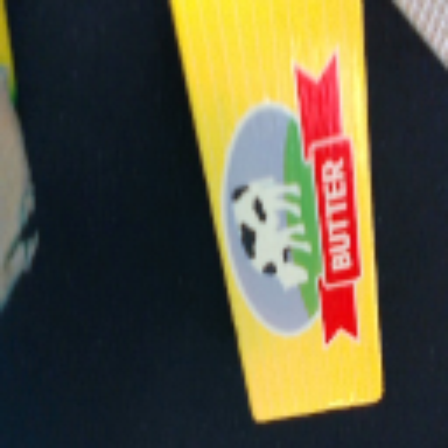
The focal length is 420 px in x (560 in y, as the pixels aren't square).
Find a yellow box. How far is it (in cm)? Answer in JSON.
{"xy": [278, 89], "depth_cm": 8.4}
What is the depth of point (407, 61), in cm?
9.9
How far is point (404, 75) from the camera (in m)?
0.100
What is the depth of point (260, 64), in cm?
8.2
